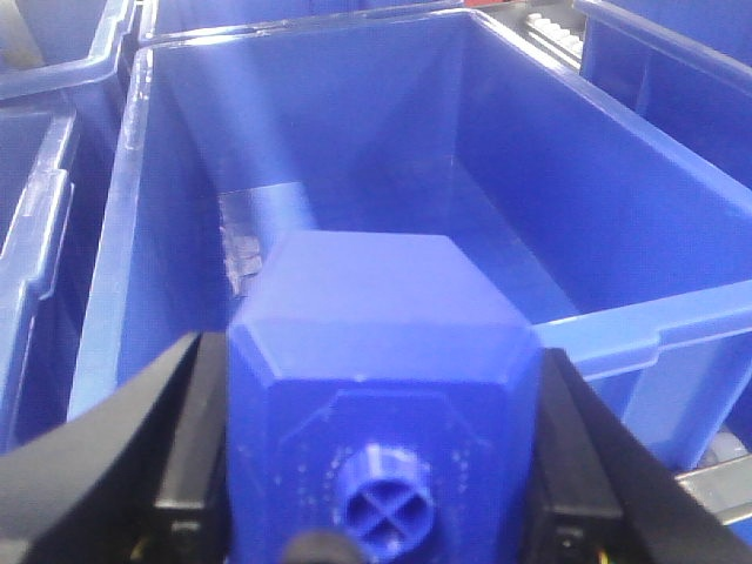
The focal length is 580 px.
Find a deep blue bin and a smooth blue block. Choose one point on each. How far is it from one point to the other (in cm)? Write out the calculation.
Deep blue bin: pixel (51, 205), depth ≈ 35.8 cm
Smooth blue block: pixel (384, 367), depth ≈ 7.1 cm
Offset in the image plane ≈ 19.8 cm
Depth offset = 35.8 − 7.1 = 28.7 cm
Straight-line distance = √(offset in the image plane² + depth offset²) = √(19.8² + 28.7²) = 34.9 cm
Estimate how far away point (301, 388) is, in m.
0.069
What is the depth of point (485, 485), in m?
0.076
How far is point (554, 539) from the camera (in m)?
0.072
